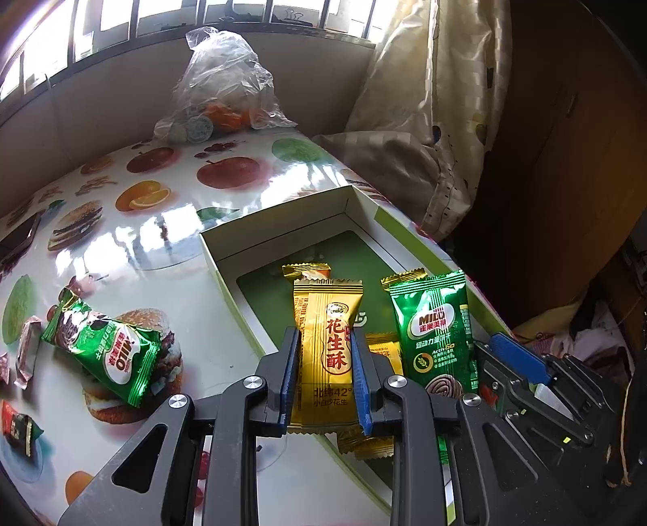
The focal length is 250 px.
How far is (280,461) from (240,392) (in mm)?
80

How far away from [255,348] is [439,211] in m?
0.513

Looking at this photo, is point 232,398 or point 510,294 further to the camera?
point 510,294

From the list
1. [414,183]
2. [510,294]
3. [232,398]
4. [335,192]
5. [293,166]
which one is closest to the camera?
[232,398]

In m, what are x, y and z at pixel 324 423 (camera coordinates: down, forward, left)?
(0.067, 0.095, -0.001)

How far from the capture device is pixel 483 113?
1.259 feet

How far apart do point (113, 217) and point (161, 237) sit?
0.090 meters

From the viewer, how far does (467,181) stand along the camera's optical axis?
0.484 metres

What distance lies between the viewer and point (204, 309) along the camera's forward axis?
0.163 meters

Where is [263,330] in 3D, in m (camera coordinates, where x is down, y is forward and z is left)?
(0.039, 0.159, 0.039)

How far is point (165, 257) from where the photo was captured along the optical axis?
183mm

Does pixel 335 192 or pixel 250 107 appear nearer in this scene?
pixel 335 192

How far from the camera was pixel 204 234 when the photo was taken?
15.9 centimetres

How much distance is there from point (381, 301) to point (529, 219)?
0.715 metres

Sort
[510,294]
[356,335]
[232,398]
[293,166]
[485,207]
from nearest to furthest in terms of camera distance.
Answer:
[232,398] < [356,335] < [293,166] < [485,207] < [510,294]

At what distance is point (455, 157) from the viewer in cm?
45.1

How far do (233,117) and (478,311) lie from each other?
42.5 centimetres

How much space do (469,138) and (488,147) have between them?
65mm

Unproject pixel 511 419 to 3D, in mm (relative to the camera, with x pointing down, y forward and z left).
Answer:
(66, 71, -85)

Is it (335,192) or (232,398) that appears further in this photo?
(335,192)

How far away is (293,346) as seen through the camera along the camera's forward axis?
0.325 ft

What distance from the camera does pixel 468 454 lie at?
45 millimetres

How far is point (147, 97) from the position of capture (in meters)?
0.294
